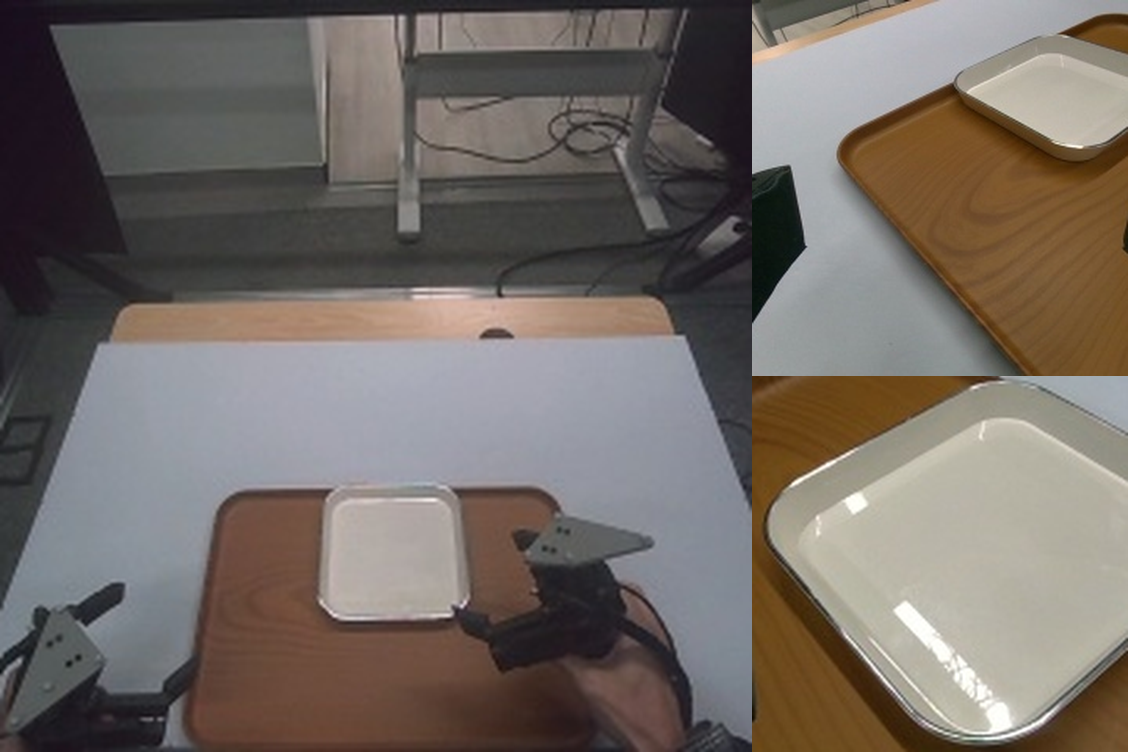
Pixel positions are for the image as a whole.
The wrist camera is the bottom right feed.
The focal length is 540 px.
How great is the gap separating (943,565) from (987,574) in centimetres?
1.9

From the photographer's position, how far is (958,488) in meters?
0.253

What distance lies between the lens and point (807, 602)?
221 mm

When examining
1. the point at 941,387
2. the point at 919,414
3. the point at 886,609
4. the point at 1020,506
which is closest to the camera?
the point at 886,609

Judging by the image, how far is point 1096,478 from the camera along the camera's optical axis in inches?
9.59

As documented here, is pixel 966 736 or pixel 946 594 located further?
pixel 946 594

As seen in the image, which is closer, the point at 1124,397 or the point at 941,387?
the point at 1124,397

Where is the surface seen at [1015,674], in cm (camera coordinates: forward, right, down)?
(18.7, 2.7, 3.9)

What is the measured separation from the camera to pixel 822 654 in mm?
204

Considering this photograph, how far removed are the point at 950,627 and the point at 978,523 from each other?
55 millimetres

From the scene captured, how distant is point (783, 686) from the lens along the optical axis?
198mm

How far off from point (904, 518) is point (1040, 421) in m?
0.087

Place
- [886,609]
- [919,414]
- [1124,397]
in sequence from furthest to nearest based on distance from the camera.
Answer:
[1124,397] → [919,414] → [886,609]

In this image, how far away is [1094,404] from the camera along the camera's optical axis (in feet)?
0.946

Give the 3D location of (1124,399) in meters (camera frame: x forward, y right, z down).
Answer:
(0.287, 0.099, -0.088)

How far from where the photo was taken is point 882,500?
253 mm

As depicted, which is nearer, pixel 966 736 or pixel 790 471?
pixel 966 736

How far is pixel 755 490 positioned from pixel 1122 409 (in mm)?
193

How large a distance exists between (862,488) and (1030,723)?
0.140 m

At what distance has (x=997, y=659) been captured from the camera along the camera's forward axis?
0.629ft

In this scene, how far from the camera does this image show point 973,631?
0.201 m

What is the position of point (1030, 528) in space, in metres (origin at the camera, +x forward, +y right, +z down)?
(0.231, 0.039, -0.015)

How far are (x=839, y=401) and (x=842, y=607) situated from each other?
0.148 metres
